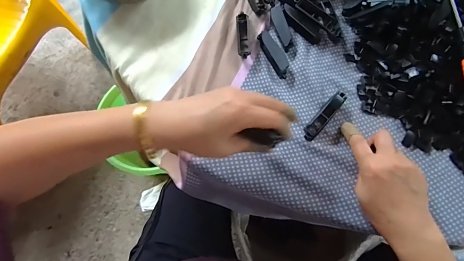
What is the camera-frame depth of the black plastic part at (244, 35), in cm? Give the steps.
Edge pixels: (240, 12), (245, 58)
Physical size parallel to the image plane ≈ 6.4 cm
Size in pixels = √((245 - 240)² + (58 - 12)²) = 46 px
Focal length ≈ 300 px
Distance from the camera = focal length × physical size / size in pixels = 300 × 6.4 / 46 = 41.7 cm
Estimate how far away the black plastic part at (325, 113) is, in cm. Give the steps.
Edge pixels: (343, 92), (304, 138)
Physical size parallel to the image plane ≈ 7.6 cm
Size in pixels = √((343 - 304)² + (138 - 92)²) = 60 px
Distance from the camera = focal length × physical size / size in pixels = 300 × 7.6 / 60 = 38.0 cm
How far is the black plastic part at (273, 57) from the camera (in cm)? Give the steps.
Edge pixels: (259, 34), (286, 77)
Physical size parallel to the image plane ≈ 6.9 cm
Size in pixels = √((286 - 259)² + (77 - 34)²) = 51 px
Distance from the camera = focal length × physical size / size in pixels = 300 × 6.9 / 51 = 40.6 cm
